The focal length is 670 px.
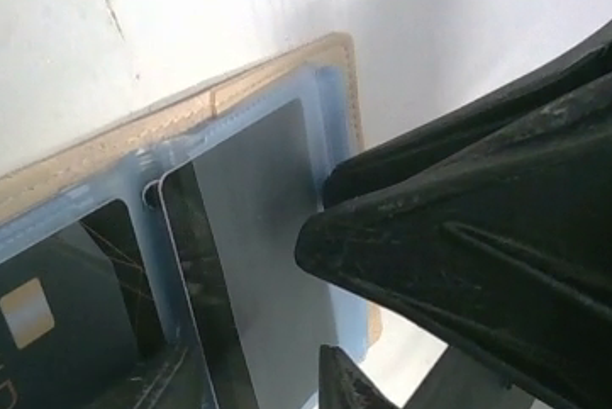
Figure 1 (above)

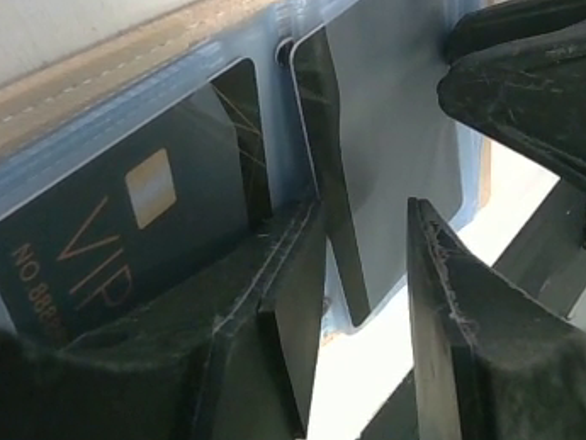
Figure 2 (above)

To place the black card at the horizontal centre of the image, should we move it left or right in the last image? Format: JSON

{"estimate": "right"}

